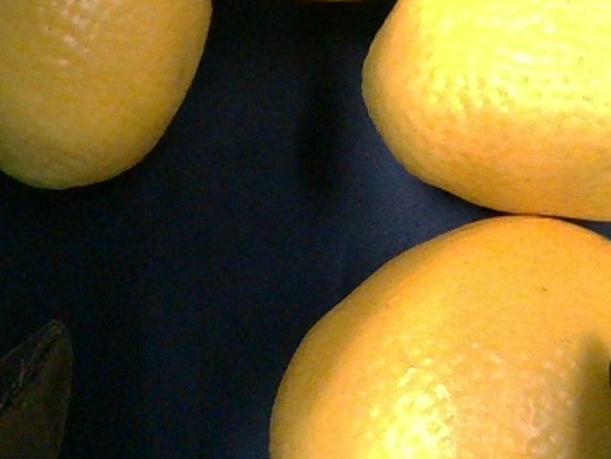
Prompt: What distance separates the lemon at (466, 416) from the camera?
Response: It's about 10.0 centimetres away.

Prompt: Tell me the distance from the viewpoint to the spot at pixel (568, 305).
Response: I'd estimate 11.0 centimetres.

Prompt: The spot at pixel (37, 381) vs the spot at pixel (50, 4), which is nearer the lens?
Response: The spot at pixel (37, 381) is closest.

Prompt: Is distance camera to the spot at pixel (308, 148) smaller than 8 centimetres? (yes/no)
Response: No

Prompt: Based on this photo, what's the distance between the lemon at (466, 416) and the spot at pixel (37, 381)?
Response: Roughly 6.1 centimetres in a straight line.

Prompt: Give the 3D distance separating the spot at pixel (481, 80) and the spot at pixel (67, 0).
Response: About 7.6 centimetres apart.

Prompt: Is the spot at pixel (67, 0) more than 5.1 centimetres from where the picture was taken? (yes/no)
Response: Yes

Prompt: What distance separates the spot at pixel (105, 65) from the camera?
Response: Close to 12.4 centimetres.

